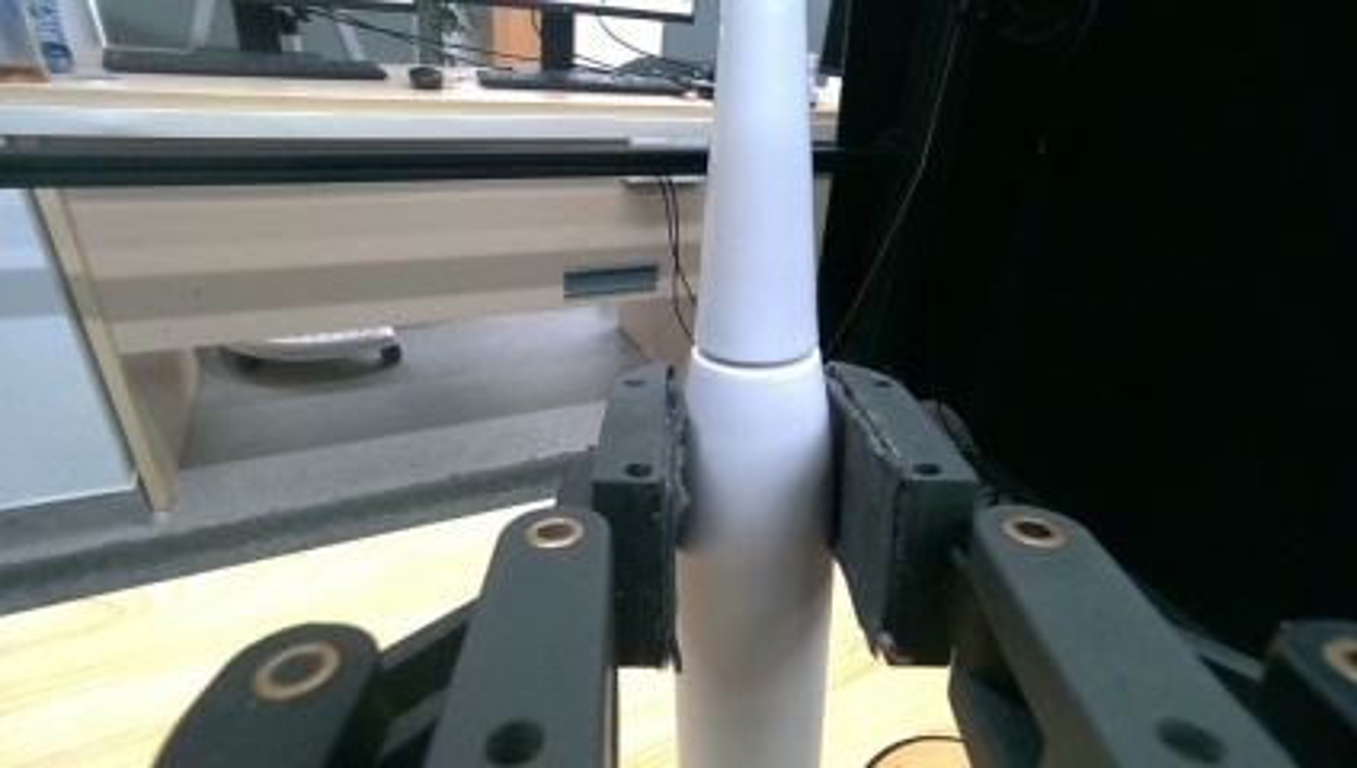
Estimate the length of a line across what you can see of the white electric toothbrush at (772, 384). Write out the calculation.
Actual span ≈ 1.9 cm
Opposite edges: (686, 384), (824, 384)
Span in the image = 824 - 686 = 138 px
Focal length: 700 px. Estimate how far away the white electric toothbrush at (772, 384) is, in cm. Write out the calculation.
Distance = focal length · actual span / span in the image = 700 · 1.9 / 138 = 9.6 cm
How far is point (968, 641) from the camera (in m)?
0.073
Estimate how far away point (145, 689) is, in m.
0.326
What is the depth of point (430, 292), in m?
1.335
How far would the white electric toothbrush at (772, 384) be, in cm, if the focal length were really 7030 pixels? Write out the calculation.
Distance = focal length · actual span / span in the image = 7030 · 1.9 / 138 = 96.8 cm
